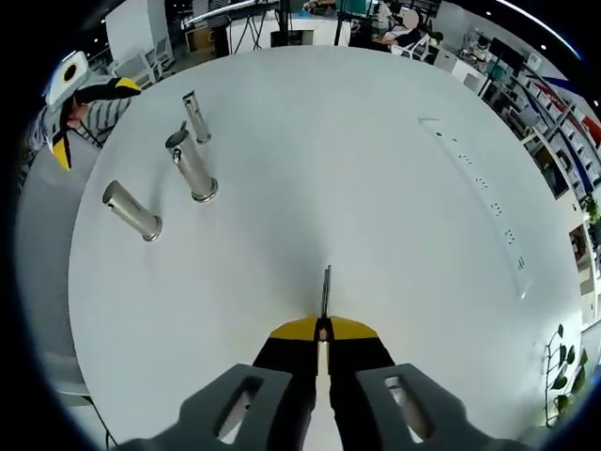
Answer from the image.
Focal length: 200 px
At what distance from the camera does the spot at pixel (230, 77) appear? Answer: Close to 10.7 in.
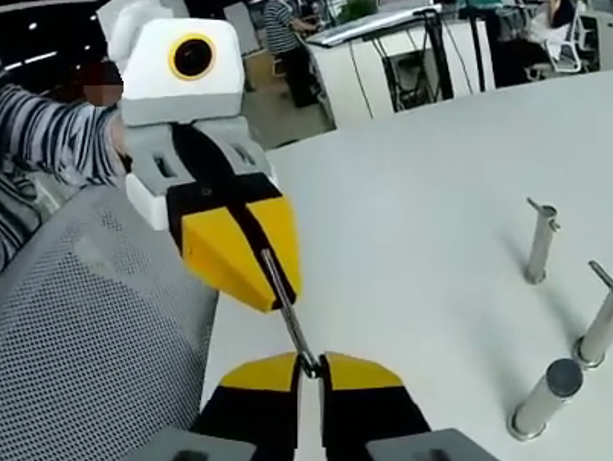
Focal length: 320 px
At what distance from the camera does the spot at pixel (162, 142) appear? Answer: Close to 6.3 in.
